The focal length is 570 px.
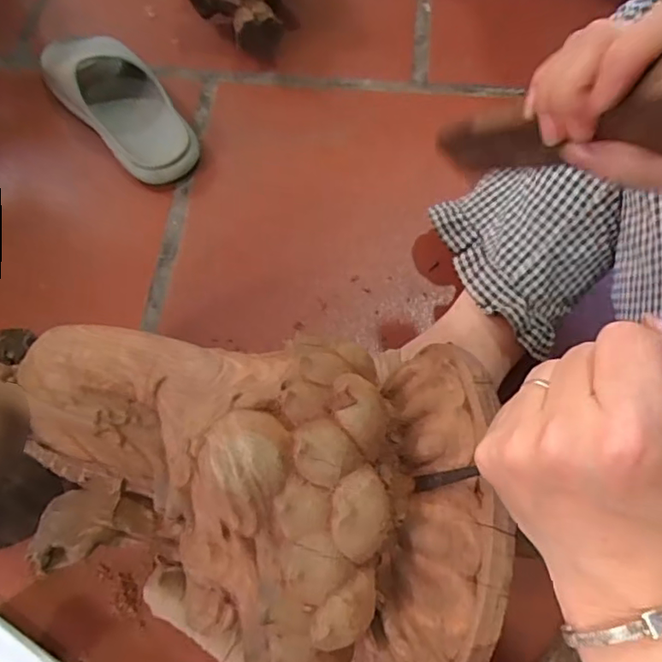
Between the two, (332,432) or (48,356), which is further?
(48,356)

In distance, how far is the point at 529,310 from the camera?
0.471m

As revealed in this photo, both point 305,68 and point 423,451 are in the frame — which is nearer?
point 423,451

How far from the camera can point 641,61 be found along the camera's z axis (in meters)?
0.229

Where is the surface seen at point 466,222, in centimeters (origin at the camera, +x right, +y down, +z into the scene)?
(12.9, -10.3, 54.1)

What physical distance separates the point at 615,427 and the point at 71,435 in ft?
1.011

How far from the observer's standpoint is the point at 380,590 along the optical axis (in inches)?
12.90

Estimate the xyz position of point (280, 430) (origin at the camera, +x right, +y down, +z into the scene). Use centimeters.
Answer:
(-2.6, 5.3, 29.9)

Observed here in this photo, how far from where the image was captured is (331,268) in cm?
59.2

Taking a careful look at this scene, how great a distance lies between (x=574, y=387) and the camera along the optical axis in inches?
8.30

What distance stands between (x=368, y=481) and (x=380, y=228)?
372mm

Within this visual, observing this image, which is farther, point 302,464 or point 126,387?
point 126,387

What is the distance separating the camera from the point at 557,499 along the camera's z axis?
20.6cm

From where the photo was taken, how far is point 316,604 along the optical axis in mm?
277

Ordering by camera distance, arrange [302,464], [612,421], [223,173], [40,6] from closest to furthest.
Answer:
[612,421]
[302,464]
[223,173]
[40,6]

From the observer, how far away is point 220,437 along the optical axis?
286 millimetres

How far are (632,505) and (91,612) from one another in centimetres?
44.4

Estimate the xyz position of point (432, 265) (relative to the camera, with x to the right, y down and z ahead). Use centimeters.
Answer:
(10.5, -6.8, 58.9)

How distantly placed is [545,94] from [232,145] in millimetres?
445

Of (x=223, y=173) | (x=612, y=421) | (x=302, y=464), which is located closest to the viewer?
(x=612, y=421)

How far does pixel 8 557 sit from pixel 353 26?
0.682 metres

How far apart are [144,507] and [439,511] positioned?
0.203 metres

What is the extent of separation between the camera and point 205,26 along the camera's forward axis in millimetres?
709
